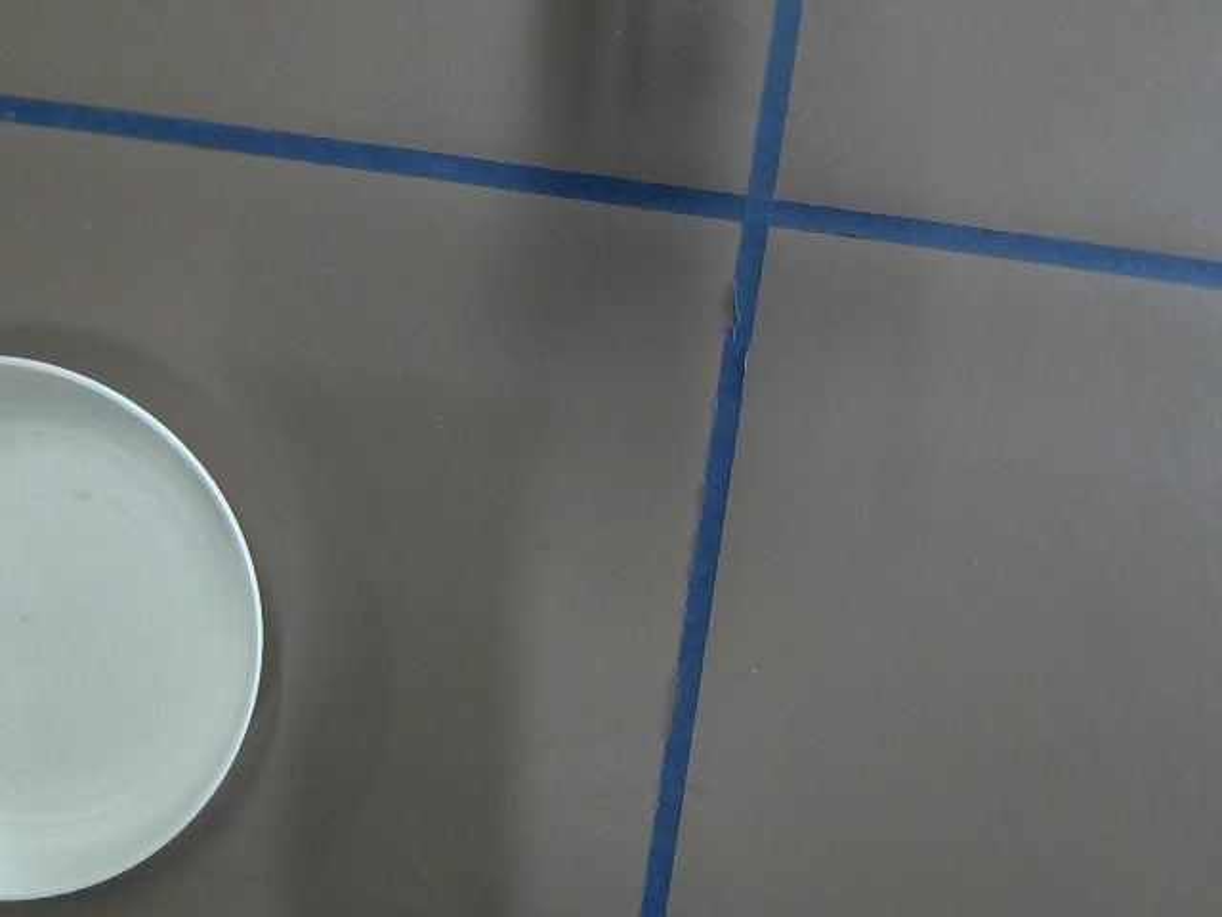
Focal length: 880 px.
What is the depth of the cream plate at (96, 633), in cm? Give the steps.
Real size: about 18.0 cm
Opposite edges: (131, 402), (131, 868)
Size in pixels = 868 - 402 = 466 px
Distance from the camera = focal length * real size / size in pixels = 880 * 18.0 / 466 = 34.0 cm
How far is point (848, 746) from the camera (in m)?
0.348
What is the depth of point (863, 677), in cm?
34.7
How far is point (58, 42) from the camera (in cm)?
33.6
